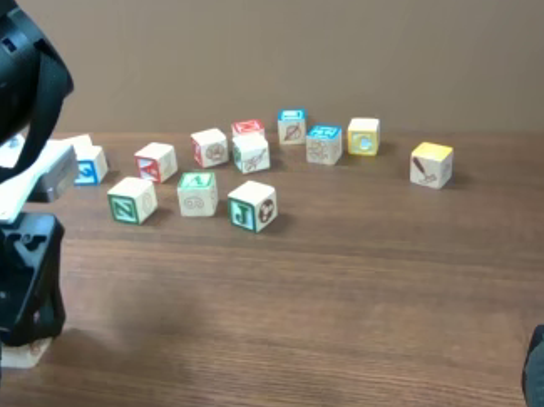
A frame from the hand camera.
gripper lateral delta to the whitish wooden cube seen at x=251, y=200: 1.1 cm to the left
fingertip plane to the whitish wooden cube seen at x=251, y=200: 32.6 cm
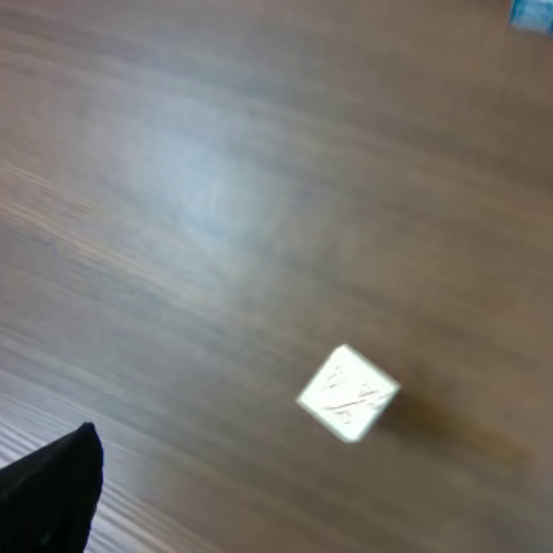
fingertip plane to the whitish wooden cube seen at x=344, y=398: 9.6 cm
